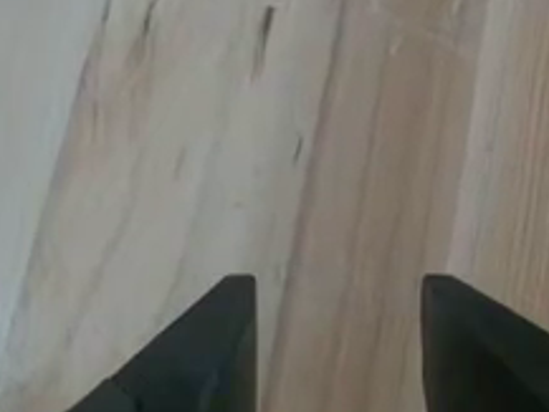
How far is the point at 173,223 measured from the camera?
6.97 inches

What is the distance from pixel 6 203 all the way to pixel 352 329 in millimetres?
79

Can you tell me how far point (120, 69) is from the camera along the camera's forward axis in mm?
183

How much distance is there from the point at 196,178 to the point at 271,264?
0.03 metres

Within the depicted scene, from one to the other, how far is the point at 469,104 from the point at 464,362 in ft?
0.36

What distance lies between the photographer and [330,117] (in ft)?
0.60

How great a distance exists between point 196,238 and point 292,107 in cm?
3.7

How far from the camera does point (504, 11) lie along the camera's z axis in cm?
19.2

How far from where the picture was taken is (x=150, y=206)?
0.18m

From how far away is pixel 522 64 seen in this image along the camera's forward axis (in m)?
0.19

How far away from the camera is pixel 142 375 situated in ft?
0.25

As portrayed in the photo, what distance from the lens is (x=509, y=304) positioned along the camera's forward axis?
17.9 centimetres

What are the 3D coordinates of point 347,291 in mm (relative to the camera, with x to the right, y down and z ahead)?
(16, 18, 177)

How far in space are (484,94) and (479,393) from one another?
0.12m

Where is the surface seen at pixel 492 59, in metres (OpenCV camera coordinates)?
(0.051, -0.034, 0.190)

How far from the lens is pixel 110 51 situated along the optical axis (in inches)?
7.23

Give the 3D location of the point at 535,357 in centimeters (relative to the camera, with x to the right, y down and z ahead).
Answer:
(2.6, 1.5, 8.1)

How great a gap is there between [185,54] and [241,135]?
0.075 feet
